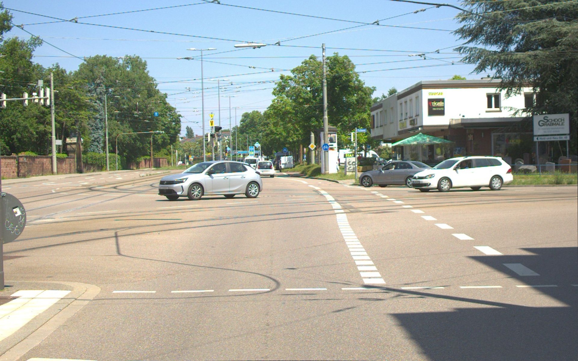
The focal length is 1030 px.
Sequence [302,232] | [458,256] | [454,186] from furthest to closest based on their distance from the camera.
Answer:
[454,186], [302,232], [458,256]

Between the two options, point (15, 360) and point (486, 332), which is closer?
point (15, 360)

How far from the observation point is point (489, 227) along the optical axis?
21733mm

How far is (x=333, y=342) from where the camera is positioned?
874 cm

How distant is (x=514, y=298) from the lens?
11255 millimetres

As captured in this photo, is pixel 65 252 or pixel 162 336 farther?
pixel 65 252

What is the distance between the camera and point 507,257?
15458 mm

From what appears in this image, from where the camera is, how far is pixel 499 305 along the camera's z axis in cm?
1079

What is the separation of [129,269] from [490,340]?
6842 mm

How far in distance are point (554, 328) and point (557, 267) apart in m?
4.91

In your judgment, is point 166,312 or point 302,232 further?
point 302,232

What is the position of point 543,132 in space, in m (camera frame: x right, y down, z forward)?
(15.83, -2.74, 63.69)

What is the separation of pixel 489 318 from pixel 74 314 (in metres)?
4.10

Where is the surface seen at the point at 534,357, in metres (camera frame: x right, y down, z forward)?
(1.94, 1.41, 8.09)

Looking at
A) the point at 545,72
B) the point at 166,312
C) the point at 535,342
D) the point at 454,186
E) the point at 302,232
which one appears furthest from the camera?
the point at 545,72

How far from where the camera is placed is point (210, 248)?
683 inches

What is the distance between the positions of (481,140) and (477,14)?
1396cm

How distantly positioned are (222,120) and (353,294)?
5462cm

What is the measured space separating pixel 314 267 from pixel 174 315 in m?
4.36

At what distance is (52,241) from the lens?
19.3 m

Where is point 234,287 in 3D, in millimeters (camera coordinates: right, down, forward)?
(-615, 1299, 12143)

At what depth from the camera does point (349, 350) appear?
839cm

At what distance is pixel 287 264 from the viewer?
14.8m
